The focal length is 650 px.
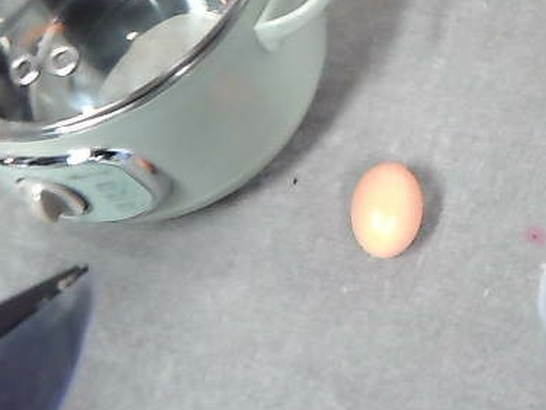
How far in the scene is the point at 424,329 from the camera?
14.81 inches

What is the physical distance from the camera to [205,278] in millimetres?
436

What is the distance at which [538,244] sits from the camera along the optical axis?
1.219 ft

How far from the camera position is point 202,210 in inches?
17.98

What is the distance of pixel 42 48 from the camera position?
1.569 feet

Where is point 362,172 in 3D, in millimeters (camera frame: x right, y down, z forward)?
(59, -21, 428)

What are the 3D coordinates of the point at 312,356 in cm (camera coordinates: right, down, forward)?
(2.4, 8.9, 39.3)

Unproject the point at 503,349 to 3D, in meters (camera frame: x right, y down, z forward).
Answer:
(0.127, 0.080, 0.358)

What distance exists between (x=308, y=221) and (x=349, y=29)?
0.497 ft

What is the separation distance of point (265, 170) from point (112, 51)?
15.3 centimetres

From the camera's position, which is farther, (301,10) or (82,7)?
(82,7)

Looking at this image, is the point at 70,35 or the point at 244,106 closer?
the point at 244,106

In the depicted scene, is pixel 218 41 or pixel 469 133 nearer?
pixel 218 41

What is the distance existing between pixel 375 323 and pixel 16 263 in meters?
0.263

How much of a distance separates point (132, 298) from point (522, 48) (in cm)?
30.8

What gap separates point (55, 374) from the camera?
0.117 metres

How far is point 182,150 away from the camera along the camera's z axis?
373 mm

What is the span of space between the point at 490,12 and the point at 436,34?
4.0cm

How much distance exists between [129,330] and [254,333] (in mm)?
86

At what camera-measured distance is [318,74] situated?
0.429m

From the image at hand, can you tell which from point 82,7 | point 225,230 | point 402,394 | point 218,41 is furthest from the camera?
point 82,7

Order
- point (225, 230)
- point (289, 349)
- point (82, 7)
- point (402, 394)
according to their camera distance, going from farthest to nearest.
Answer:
point (82, 7), point (225, 230), point (289, 349), point (402, 394)

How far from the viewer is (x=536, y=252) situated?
370 millimetres
